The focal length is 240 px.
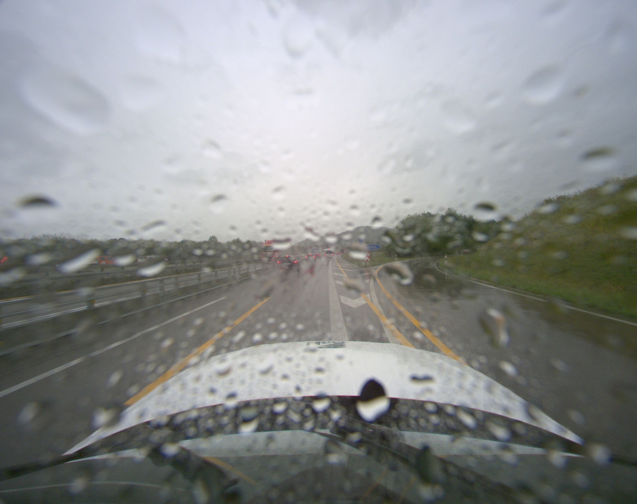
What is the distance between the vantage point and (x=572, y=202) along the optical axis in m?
20.6

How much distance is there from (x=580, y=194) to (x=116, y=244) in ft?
232

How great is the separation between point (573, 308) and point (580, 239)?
10393 millimetres

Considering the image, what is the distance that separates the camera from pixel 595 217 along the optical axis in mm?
14493

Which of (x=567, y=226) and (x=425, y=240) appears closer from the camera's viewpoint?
(x=567, y=226)

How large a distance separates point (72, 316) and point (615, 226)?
2136cm

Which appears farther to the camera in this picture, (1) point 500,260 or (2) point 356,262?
(2) point 356,262

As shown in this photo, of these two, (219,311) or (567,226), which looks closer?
(219,311)

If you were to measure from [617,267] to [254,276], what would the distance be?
1728 cm

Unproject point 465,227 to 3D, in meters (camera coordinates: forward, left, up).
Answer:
(75.60, -45.13, 7.24)

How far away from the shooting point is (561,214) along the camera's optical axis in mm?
20405

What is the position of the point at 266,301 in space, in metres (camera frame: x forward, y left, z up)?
(7.55, 1.78, -1.59)

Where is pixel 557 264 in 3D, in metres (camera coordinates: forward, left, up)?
(12.03, -11.85, -0.70)

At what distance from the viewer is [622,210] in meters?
13.3

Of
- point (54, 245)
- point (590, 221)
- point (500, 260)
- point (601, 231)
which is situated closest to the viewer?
point (601, 231)

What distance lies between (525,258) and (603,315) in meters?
12.7

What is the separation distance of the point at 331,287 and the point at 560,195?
28285mm

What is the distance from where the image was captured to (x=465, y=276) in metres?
14.3

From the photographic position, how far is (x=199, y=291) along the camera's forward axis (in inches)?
376

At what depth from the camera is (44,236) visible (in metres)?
41.6

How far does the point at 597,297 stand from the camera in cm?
646

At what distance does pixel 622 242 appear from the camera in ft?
34.7

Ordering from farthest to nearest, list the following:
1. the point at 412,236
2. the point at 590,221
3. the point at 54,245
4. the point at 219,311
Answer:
the point at 412,236 > the point at 54,245 > the point at 590,221 > the point at 219,311
